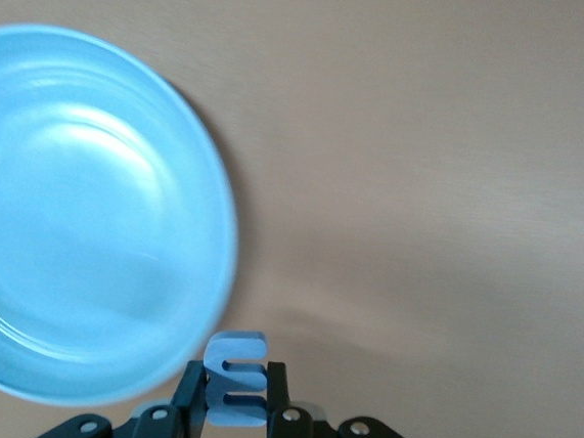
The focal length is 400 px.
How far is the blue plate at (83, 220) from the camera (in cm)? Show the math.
Actual span ~ 19.4 cm
Opposite edges: (83, 34), (83, 404)
Apparent span = 404 - 34 = 370 px
Depth = focal length * actual span / apparent span = 400 * 19.4 / 370 = 21.0 cm
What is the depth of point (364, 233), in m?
0.218
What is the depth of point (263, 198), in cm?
21.9
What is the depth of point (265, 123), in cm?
21.1
